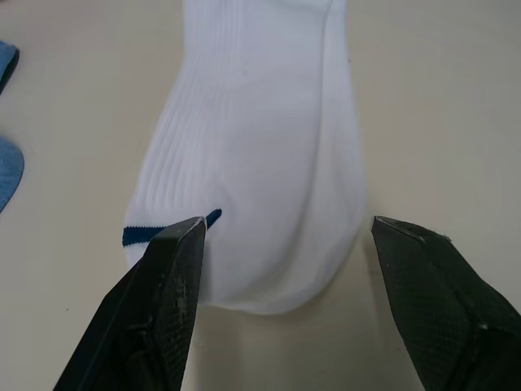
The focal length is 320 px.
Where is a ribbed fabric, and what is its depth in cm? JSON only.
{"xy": [256, 138], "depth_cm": 13.1}
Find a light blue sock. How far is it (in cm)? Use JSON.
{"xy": [11, 158], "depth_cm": 19.9}
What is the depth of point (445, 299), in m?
0.061
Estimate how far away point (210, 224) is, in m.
0.113
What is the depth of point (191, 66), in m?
0.179
